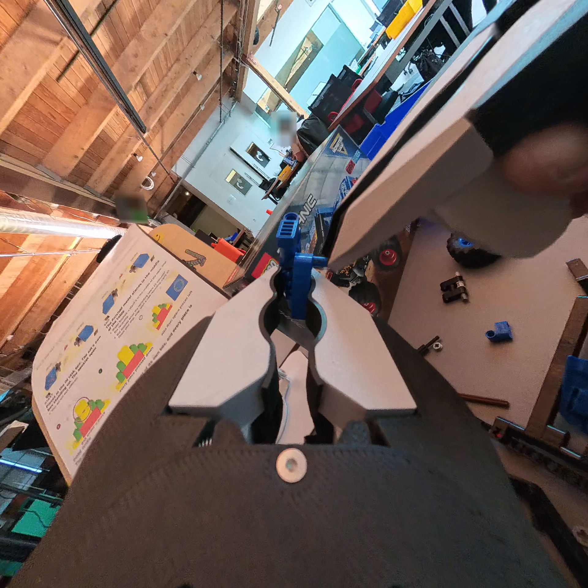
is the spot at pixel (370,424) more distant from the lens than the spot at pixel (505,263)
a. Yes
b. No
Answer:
b.
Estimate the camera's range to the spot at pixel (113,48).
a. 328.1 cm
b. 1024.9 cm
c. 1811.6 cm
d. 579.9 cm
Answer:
a.
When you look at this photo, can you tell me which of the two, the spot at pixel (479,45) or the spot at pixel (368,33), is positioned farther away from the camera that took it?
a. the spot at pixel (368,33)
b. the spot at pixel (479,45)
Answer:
a.
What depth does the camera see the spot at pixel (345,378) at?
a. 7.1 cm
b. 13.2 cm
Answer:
a.
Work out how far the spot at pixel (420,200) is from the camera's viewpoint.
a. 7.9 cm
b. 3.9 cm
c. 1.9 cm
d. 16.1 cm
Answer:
a.
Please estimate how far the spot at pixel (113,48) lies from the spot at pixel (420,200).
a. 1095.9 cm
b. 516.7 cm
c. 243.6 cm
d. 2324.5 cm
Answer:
b.
